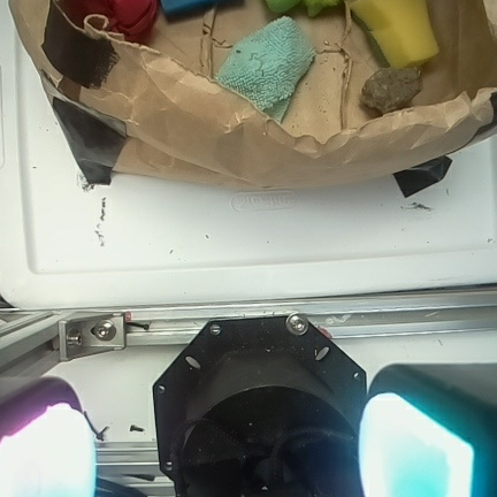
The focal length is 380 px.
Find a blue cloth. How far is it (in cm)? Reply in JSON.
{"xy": [266, 61], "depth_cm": 25.2}
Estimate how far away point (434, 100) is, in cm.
26.8
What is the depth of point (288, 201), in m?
0.29
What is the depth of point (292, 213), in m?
0.29
